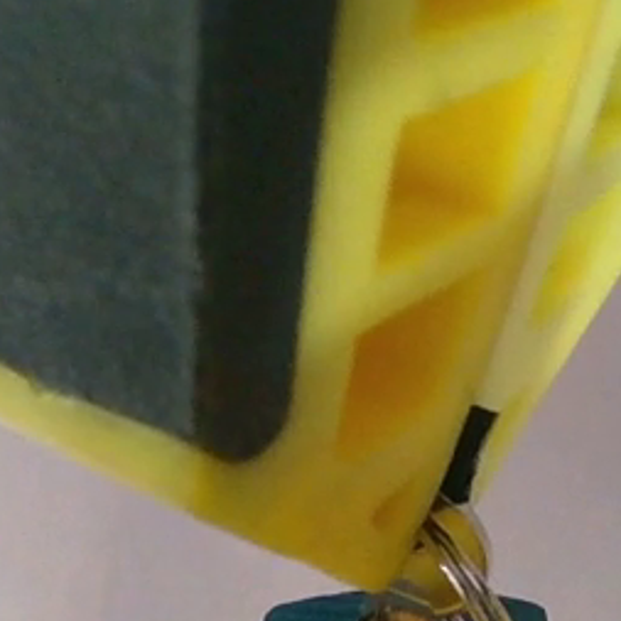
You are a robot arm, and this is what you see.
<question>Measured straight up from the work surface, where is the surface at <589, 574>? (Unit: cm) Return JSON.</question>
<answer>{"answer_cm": 0.0}</answer>
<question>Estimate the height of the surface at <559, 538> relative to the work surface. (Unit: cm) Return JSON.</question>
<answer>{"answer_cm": 0.0}</answer>
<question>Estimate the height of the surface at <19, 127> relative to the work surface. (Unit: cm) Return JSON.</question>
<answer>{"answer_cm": 14.9}</answer>
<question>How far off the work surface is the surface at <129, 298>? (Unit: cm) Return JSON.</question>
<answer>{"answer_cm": 14.4}</answer>
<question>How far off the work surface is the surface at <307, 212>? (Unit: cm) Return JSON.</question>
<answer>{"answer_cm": 14.1}</answer>
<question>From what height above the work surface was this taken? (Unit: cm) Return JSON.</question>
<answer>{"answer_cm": 16.2}</answer>
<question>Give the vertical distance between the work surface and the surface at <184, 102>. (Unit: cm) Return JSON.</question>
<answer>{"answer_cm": 14.7}</answer>
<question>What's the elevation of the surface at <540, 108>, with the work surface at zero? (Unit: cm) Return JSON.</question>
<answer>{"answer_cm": 12.6}</answer>
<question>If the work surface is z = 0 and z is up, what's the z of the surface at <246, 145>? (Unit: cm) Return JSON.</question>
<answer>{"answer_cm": 14.5}</answer>
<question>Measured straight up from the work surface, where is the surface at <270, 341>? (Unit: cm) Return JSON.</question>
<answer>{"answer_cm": 14.0}</answer>
